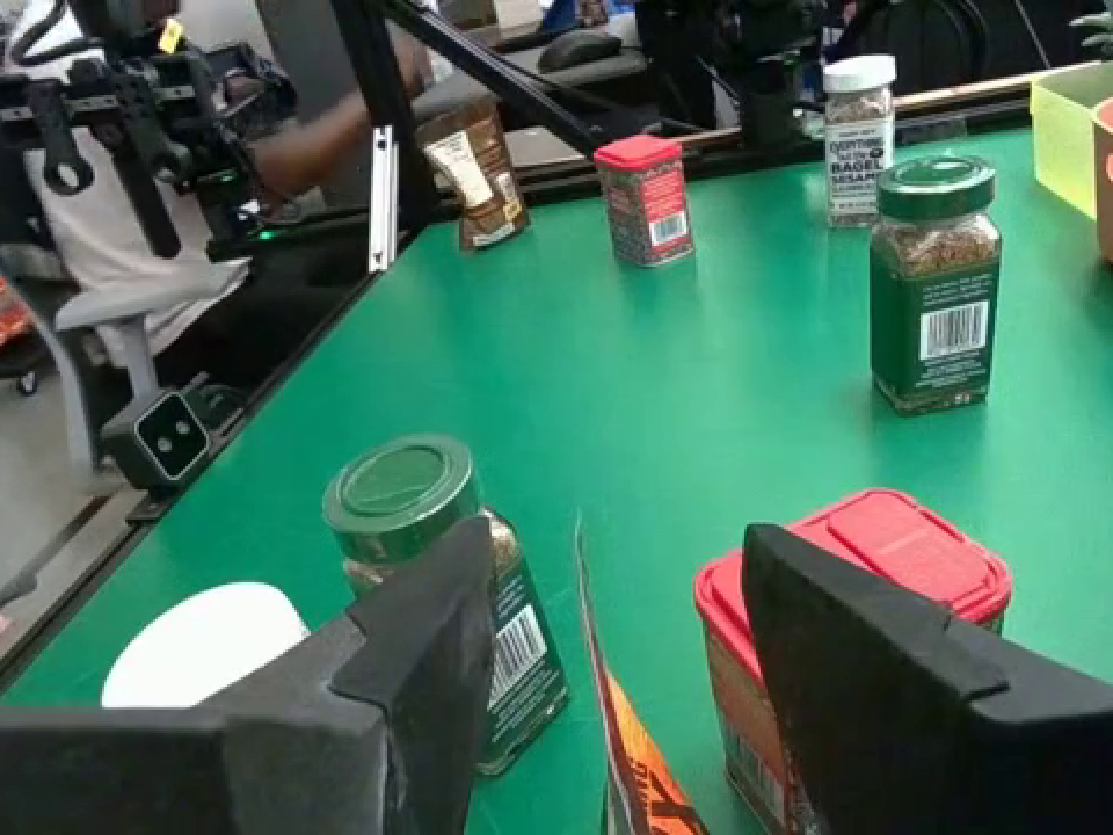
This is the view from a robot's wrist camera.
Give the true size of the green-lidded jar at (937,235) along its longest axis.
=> 11.2 cm
